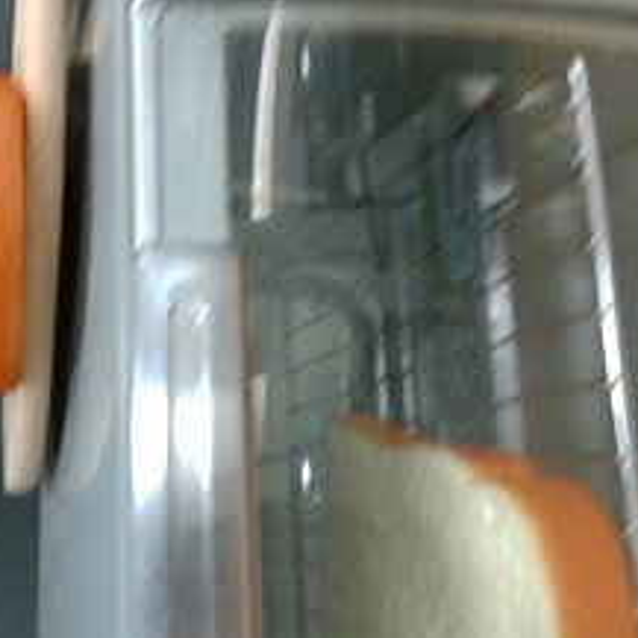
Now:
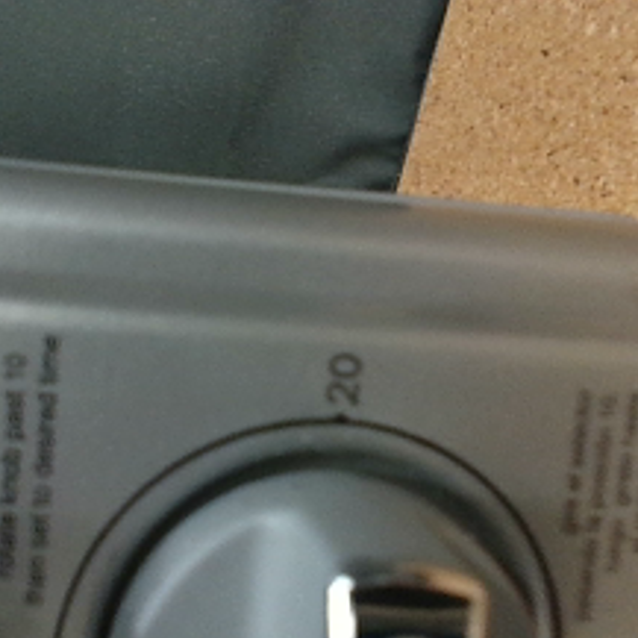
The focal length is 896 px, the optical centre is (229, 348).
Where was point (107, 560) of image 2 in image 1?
out of view
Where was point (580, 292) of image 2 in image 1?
out of view
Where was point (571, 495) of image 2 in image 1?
out of view
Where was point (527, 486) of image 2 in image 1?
out of view
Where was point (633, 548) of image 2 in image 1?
out of view
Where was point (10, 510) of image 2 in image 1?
out of view
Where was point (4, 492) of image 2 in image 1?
out of view
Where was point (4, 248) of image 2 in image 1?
out of view
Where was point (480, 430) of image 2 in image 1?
out of view
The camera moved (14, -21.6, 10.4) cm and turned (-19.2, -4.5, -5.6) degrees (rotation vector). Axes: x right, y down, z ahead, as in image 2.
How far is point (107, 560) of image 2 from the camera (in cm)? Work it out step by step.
In image 1: out of view, so can't triangulate
Estimated depth ≈ 7.2 cm
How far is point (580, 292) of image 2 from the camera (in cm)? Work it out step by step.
In image 1: out of view, so can't triangulate
Estimated depth ≈ 7.5 cm
